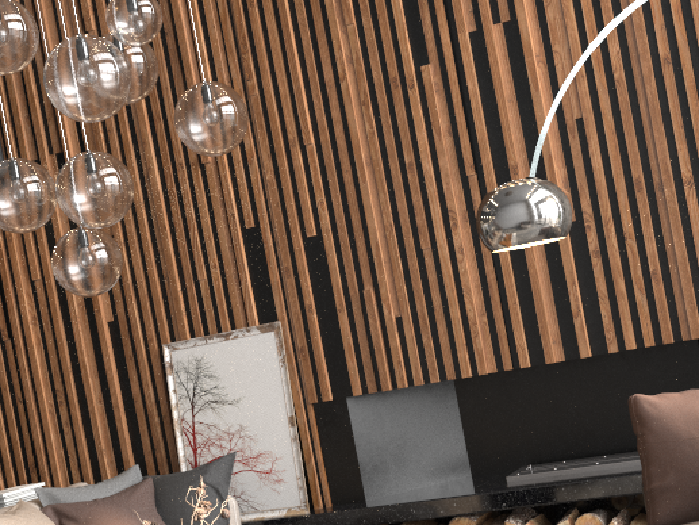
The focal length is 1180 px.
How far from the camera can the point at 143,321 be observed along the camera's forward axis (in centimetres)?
648

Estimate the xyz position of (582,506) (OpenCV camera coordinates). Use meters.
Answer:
(1.17, 1.23, 5.90)

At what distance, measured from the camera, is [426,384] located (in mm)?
6191

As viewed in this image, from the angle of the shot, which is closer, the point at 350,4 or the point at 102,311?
the point at 350,4

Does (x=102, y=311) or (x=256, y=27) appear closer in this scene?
(x=256, y=27)

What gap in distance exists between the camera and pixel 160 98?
6.41 metres

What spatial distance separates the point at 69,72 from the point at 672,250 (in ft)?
10.2

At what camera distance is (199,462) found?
625cm

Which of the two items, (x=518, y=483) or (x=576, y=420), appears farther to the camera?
(x=576, y=420)

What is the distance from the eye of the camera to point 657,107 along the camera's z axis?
17.6ft

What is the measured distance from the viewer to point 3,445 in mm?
6858

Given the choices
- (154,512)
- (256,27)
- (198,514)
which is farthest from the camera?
(256,27)

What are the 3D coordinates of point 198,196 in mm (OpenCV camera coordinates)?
(-801, -341, 6307)

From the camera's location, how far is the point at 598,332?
5495 millimetres

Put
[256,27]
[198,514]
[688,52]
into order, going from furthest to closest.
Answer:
[256,27]
[688,52]
[198,514]

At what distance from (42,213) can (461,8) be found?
2.66 metres

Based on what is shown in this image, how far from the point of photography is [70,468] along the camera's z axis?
6.70 metres

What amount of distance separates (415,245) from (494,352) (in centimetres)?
65

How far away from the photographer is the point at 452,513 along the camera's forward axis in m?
5.60

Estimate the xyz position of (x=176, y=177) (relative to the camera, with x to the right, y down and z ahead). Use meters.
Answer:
(-0.92, -0.45, 6.38)

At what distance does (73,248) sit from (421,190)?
228cm

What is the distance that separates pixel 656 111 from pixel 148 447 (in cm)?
320

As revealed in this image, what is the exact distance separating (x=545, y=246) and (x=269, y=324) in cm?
149
